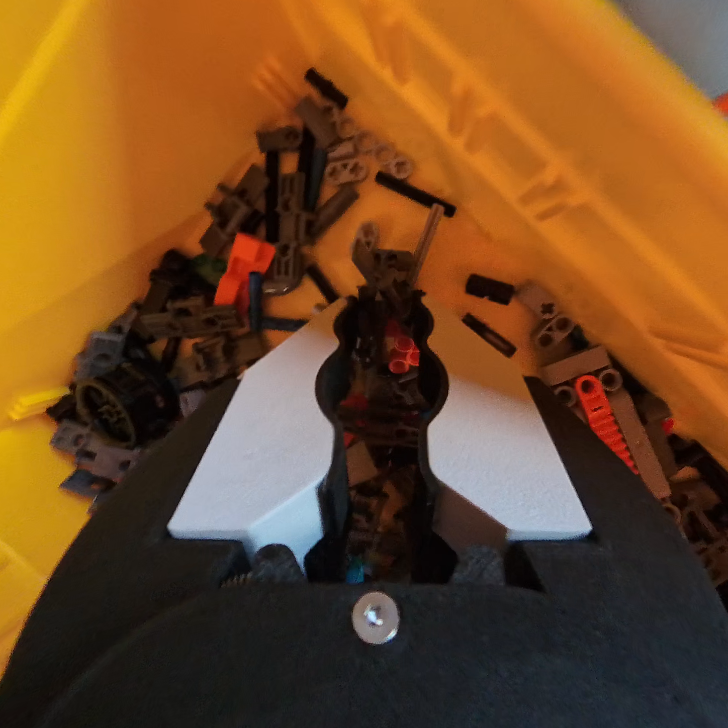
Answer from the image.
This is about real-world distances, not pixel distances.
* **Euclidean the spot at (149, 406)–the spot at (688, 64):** 8.8 in
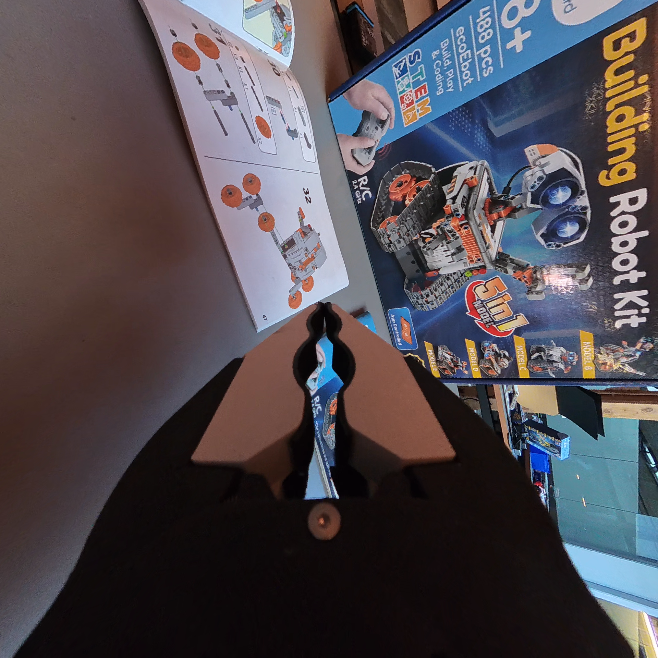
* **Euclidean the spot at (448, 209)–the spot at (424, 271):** 2.4 in
